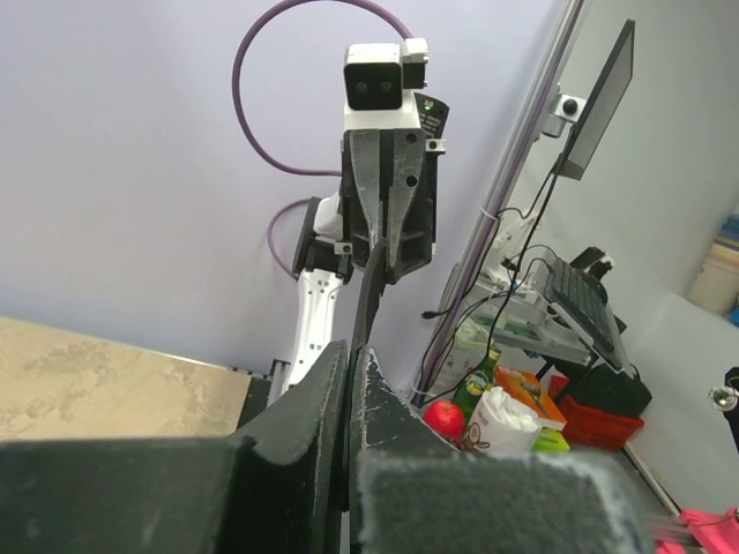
[INFO] the point at x=659, y=485 z-depth: 2.32 metres
[INFO] depth offset the point at x=636, y=277 relative to the point at x=465, y=106: 1.68 metres
[INFO] more remote of the point at x=596, y=284 and the point at x=50, y=261: the point at x=596, y=284
[INFO] distance between the point at x=636, y=277 and the point at x=596, y=284: 1.76 metres
